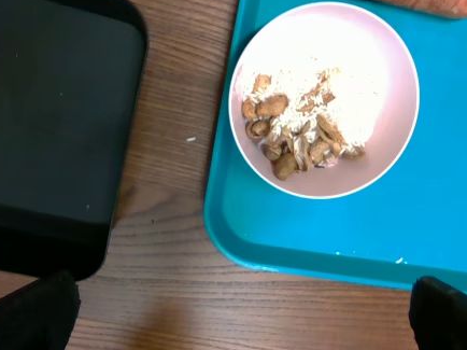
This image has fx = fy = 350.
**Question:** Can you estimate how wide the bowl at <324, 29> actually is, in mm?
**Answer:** The physical width of the bowl at <324, 29> comes out to 119 mm.

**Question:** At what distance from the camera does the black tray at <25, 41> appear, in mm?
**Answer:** The black tray at <25, 41> lies at roughly 231 mm from the camera.

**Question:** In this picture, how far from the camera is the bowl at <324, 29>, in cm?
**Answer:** Relative to the camera, the bowl at <324, 29> sits at a depth of 22.0 cm.

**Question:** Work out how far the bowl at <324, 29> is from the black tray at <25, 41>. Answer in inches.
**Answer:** Taking depth into account, the bowl at <324, 29> and the black tray at <25, 41> are 7.8 in apart.

